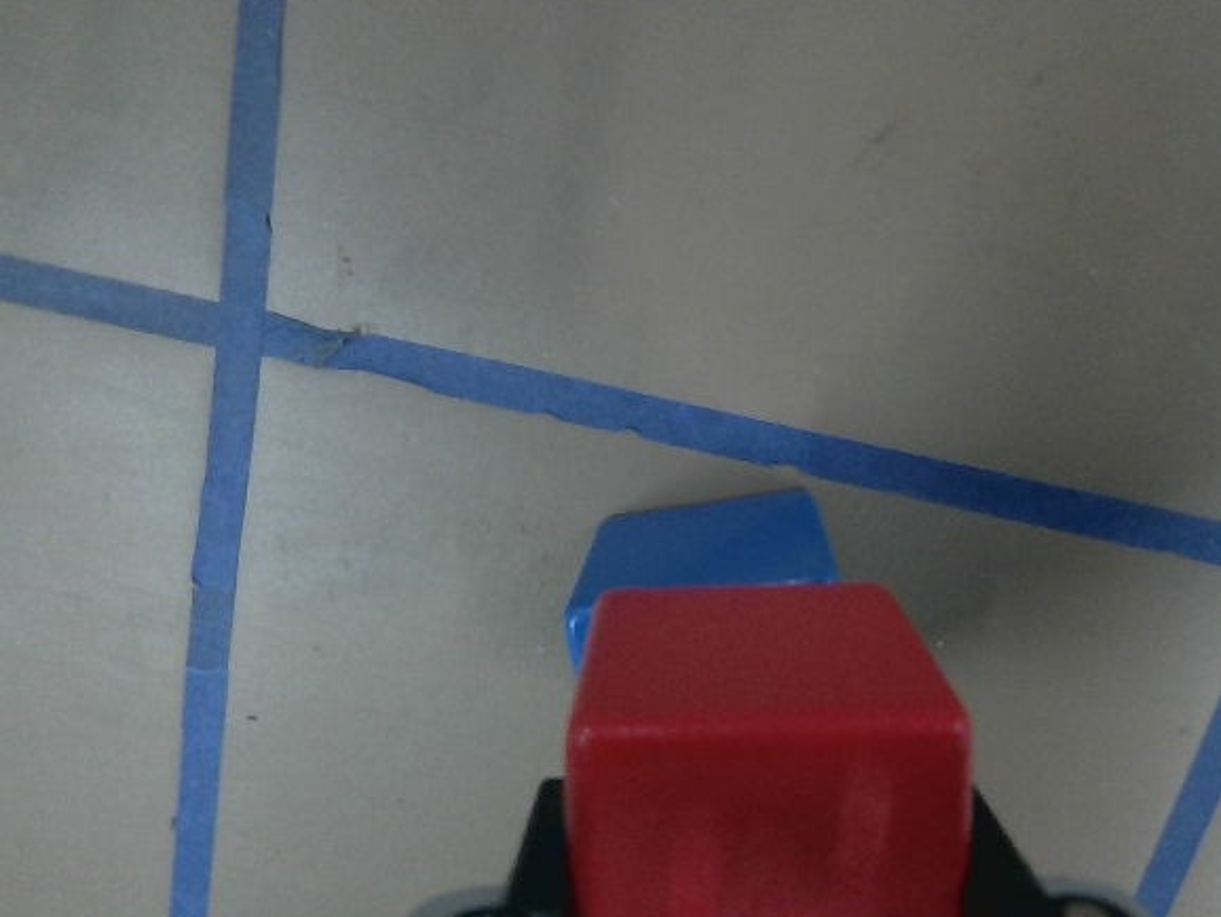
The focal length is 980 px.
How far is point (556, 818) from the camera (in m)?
0.140
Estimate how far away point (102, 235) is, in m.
0.206
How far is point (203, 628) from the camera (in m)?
0.232
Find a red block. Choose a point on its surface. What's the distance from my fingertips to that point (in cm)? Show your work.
Where the fingertips would meet: pixel (752, 829), depth ≈ 16.0 cm
Red block: pixel (772, 738), depth ≈ 11.6 cm
Forward = object depth - fingertip depth = 11.6 - 16.0 = -4.4 cm
Right of the fingertips ≈ -0.1 cm
Down from the fingertips ≈ -2.6 cm
Distance = sqrt(forward^2 + right^2 + down^2) = sqrt((-4.4)^2 + (-0.1)^2 + (-2.6)^2) = 5.1 cm
